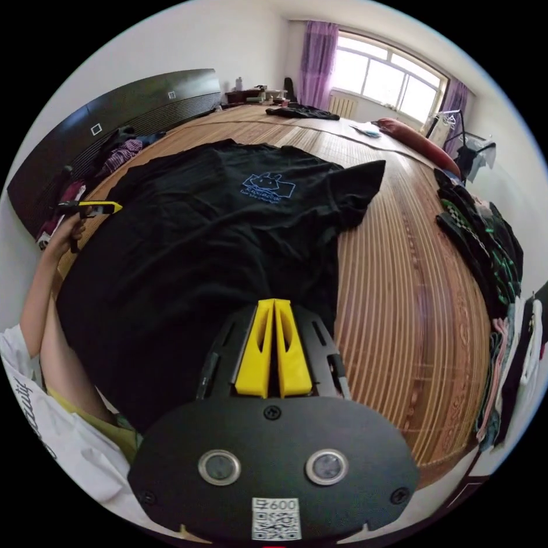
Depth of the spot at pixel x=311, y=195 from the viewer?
14.4 inches
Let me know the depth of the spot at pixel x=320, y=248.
11.0 inches
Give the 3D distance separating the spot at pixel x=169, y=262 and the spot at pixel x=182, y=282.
2.2 inches
